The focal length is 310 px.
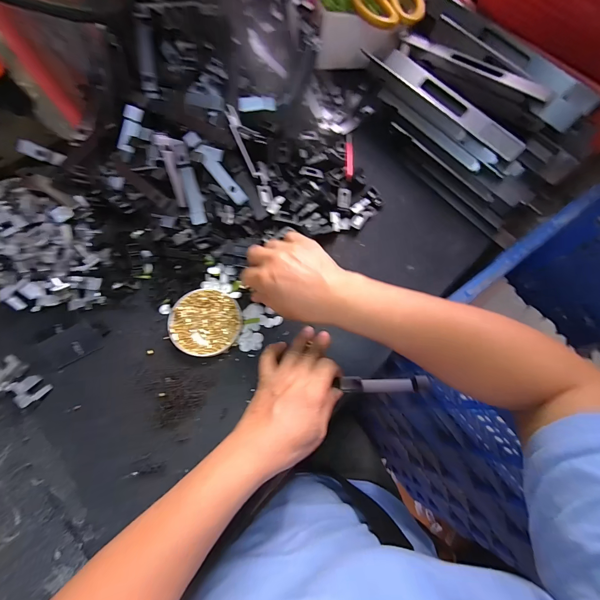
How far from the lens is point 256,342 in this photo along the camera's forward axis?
1.140ft

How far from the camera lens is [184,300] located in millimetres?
351

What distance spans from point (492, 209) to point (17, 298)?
57.4 cm

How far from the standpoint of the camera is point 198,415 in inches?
12.50

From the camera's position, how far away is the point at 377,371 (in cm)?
34.9

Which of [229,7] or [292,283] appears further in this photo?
[229,7]

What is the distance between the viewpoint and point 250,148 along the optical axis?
0.383m

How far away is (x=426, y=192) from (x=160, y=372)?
0.414 m

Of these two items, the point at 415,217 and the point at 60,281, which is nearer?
the point at 60,281

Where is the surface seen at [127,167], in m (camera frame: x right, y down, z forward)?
(-0.211, -0.162, 0.377)

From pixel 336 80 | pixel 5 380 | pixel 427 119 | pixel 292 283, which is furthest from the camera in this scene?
pixel 336 80

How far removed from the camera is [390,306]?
0.862 ft

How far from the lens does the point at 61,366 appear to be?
32.5 centimetres

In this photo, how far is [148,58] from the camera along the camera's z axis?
0.370 meters

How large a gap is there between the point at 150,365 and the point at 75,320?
0.101m

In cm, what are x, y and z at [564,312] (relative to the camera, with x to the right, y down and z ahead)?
(48.4, 2.3, 56.3)

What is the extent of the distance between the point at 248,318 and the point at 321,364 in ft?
0.366

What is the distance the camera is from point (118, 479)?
11.66 inches

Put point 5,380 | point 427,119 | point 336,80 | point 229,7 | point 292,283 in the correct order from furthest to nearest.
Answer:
point 336,80
point 427,119
point 229,7
point 5,380
point 292,283

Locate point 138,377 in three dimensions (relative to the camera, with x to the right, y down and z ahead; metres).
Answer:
(-0.172, 0.083, 0.328)

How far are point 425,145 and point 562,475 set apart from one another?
399mm

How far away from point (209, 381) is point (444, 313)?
0.794ft

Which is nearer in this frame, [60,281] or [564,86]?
[60,281]
